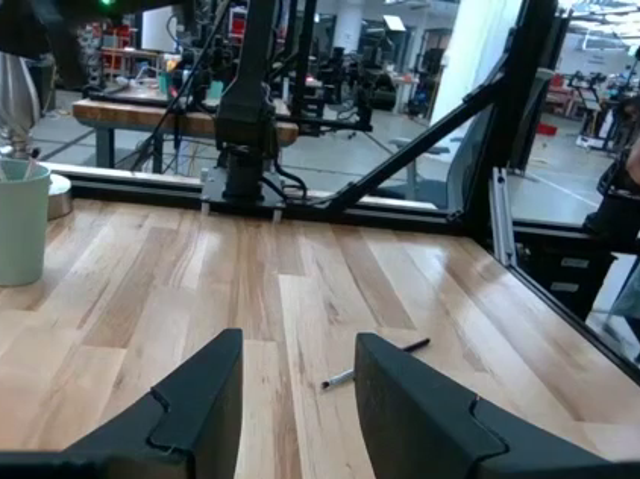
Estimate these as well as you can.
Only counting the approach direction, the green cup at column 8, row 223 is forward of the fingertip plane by 33.8cm.
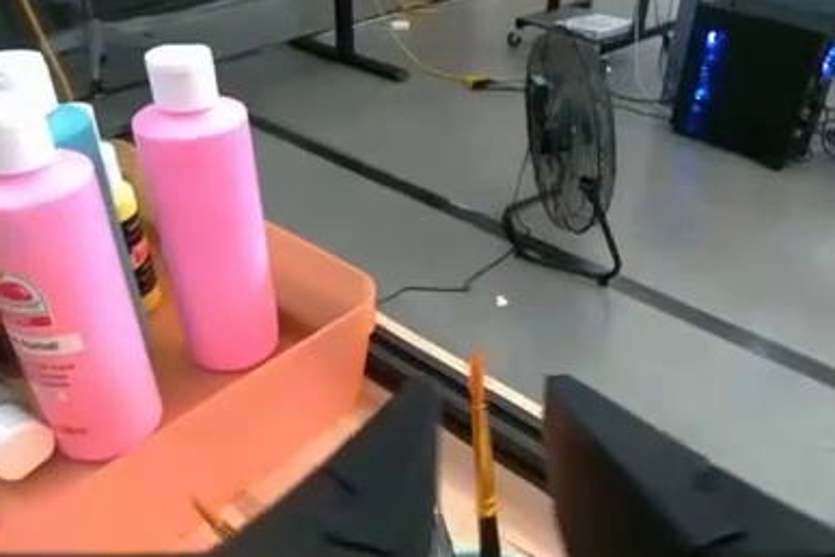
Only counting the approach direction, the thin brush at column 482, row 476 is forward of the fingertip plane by 3.8cm.
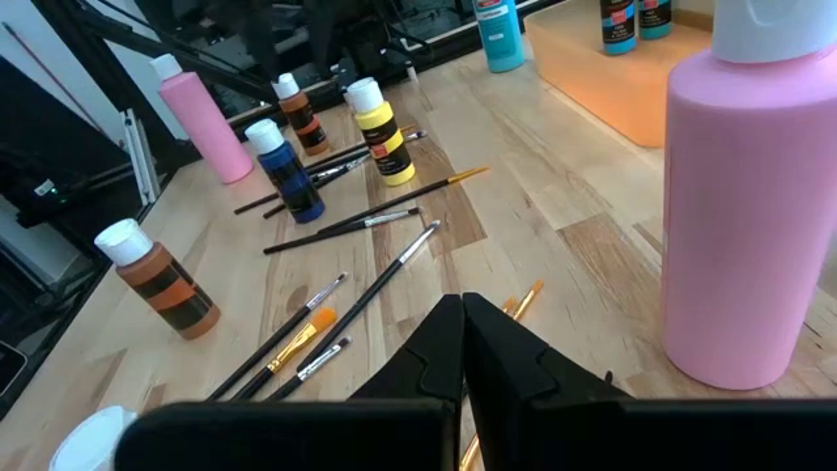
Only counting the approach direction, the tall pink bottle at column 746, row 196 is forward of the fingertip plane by 2.9cm.
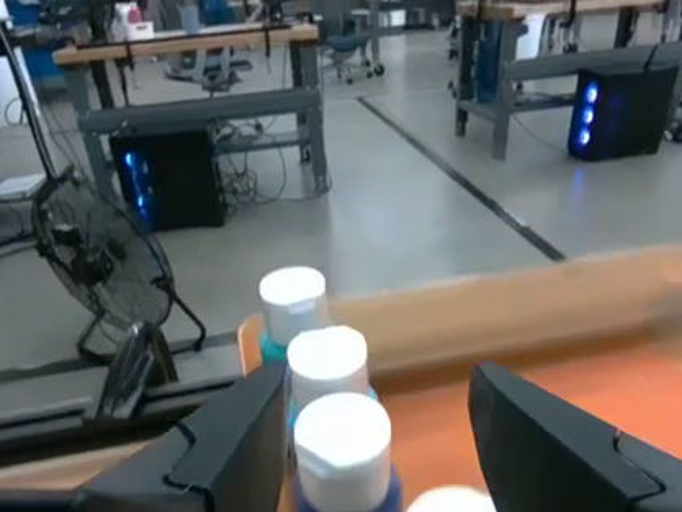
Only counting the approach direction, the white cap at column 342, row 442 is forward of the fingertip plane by 2.4cm.
